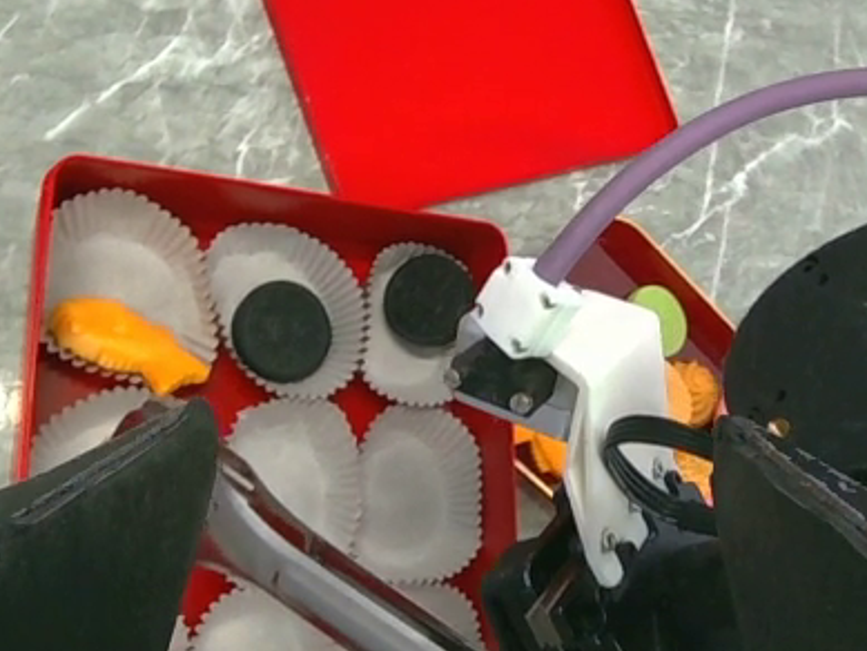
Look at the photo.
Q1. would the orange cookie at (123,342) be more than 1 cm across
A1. yes

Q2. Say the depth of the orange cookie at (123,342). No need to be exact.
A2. approximately 35 cm

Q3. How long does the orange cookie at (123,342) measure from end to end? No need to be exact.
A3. approximately 6 cm

